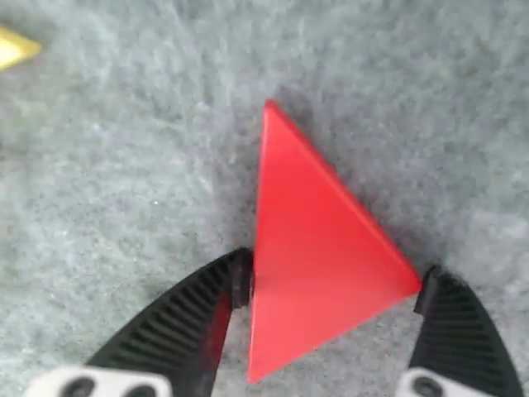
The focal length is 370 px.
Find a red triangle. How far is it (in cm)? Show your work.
Location: (329, 270)
Edge pixels: (256, 241), (396, 249)
Span in the image = sqrt((396 - 256)**2 + (249 - 241)**2) = 140 px
True span ~ 4.1 cm
Distance = focal length * true span / span in the image = 370 * 4.1 / 140 = 10.8 cm
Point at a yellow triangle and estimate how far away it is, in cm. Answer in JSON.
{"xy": [17, 49], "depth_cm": 8.7}
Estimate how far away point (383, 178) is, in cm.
10.1
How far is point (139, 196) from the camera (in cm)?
10.7
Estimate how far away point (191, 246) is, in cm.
11.4
